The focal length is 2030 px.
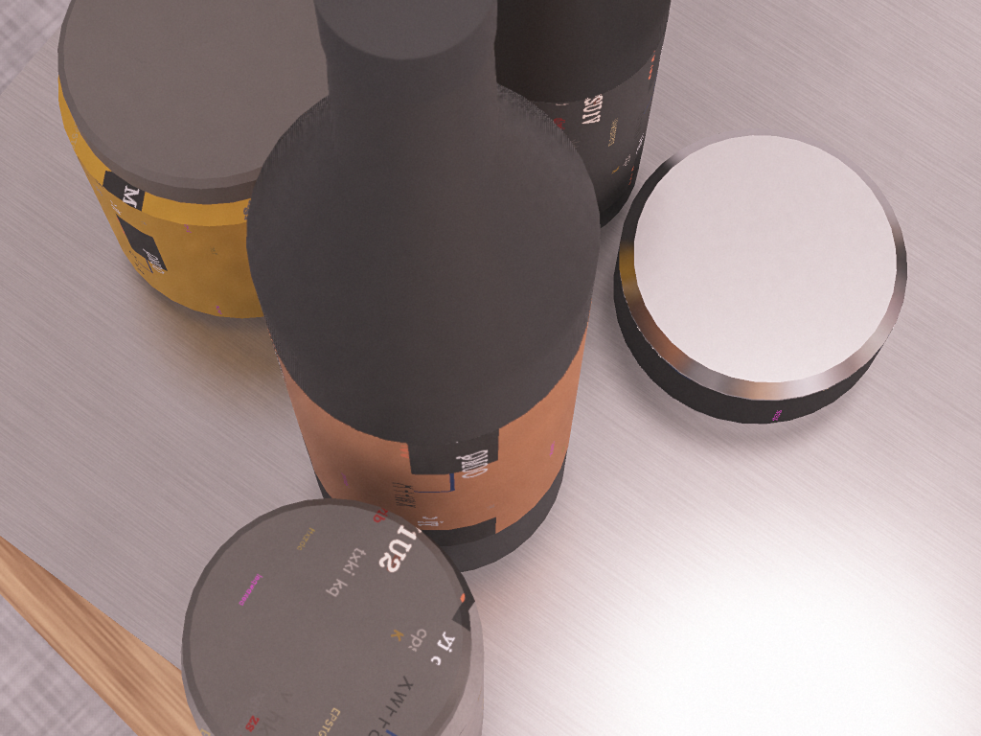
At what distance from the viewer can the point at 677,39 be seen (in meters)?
0.653

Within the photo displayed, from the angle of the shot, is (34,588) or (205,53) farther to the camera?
(34,588)

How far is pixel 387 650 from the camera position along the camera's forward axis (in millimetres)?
456

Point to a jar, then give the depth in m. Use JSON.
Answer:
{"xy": [186, 127], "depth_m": 0.530}

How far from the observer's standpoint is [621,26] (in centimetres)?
50.8

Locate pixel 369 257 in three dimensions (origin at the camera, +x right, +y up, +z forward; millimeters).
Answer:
(-23, 21, 394)

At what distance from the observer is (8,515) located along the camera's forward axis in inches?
23.88

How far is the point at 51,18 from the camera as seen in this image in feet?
4.513

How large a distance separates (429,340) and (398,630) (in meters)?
0.081

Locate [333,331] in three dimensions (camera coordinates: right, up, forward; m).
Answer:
(-0.032, 0.008, 0.414)

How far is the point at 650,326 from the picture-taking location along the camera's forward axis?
1.934 ft

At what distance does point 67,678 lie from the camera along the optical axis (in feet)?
4.086

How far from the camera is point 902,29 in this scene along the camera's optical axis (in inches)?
25.77

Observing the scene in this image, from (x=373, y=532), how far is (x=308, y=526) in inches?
0.58

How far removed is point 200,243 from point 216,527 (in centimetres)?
9.5

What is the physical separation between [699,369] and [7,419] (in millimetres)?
209

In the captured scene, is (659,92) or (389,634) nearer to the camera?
(389,634)

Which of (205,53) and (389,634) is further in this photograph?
(205,53)

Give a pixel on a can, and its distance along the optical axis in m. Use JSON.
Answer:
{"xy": [759, 275], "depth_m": 0.593}
